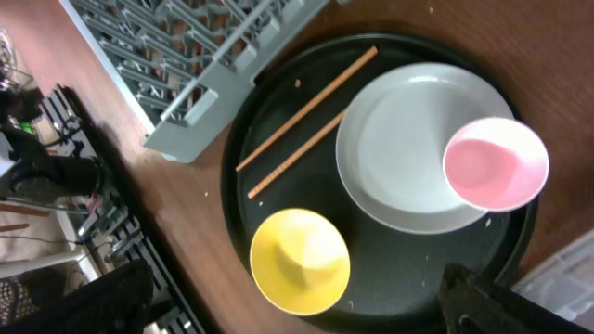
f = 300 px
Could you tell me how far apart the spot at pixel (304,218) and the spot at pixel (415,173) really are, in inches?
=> Approximately 5.5 inches.
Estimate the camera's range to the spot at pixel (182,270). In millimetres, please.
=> Approximately 460 millimetres.
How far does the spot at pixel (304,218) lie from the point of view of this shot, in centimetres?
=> Approximately 36.1 centimetres.
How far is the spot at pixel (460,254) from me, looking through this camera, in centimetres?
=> Approximately 33.0 centimetres.
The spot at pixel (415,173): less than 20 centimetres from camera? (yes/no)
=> No.
